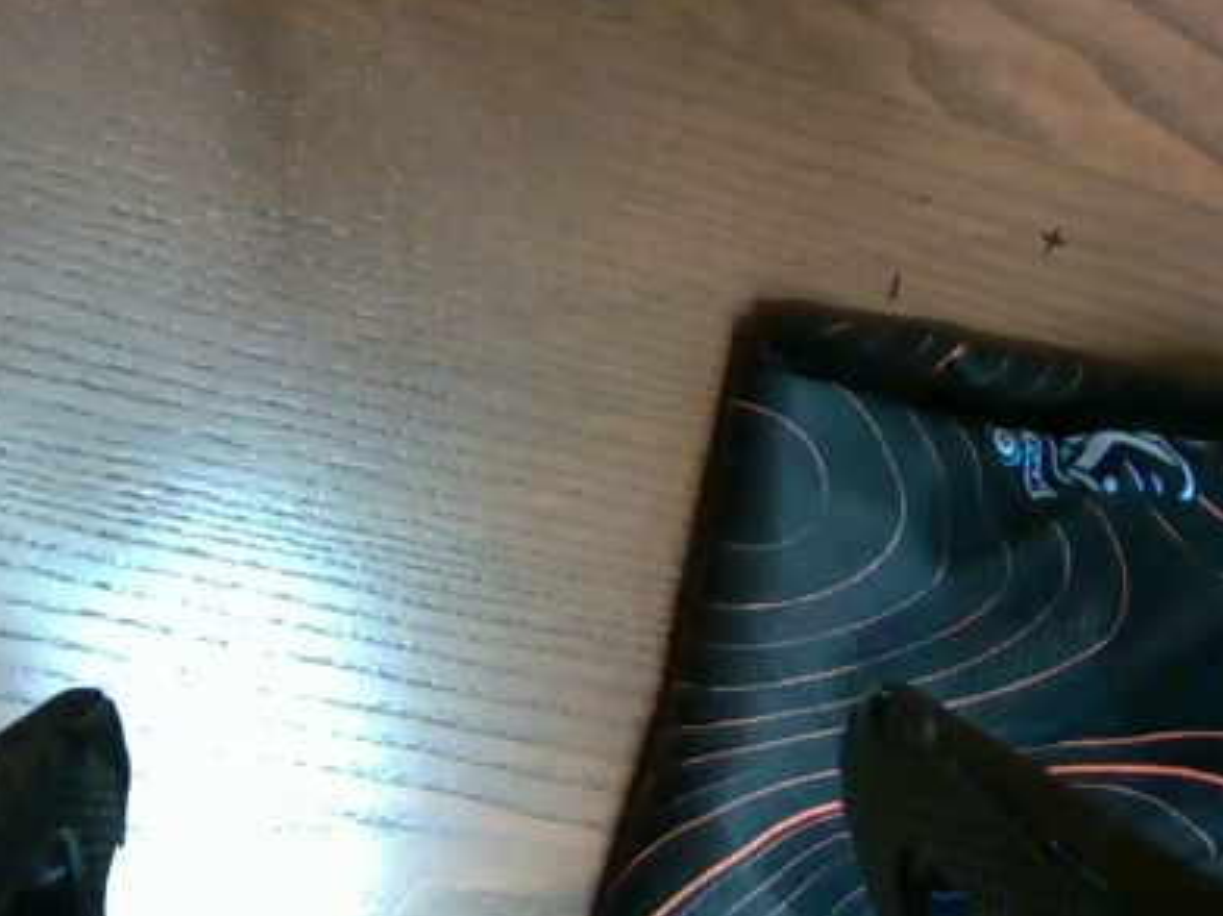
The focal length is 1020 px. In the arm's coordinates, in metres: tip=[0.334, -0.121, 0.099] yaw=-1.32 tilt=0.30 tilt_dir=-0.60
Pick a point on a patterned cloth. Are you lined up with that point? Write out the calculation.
Patterned cloth: at (1146, 561)
Spot straight below the gripper: (358, 410)
Error right in the picture ≈ 0.191 m
Error up in the picture ≈ -0.048 m
Picture right, in the arm's axes = (cos(yaw), sin(yaw)) = (cos(-1.32), sin(-1.32)) = (0.248, -0.969)
Picture up, in the arm's axes = (-sin(yaw), cos(yaw)) = (0.969, 0.248)
Move = error right × picture right + error up × picture up = 0.191 × (0.248, -0.969) + (-0.048) × (0.969, 0.248) = (0.001, -0.197) m
New position = tip + move = (0.334, -0.121) + (0.001, -0.197) = (0.335, -0.318) m
Length of the move = √(0.001² + (-0.197)²) = 0.197 m
Lined up (within 0.02 m)? 0.197 ≥ 0.02, so no
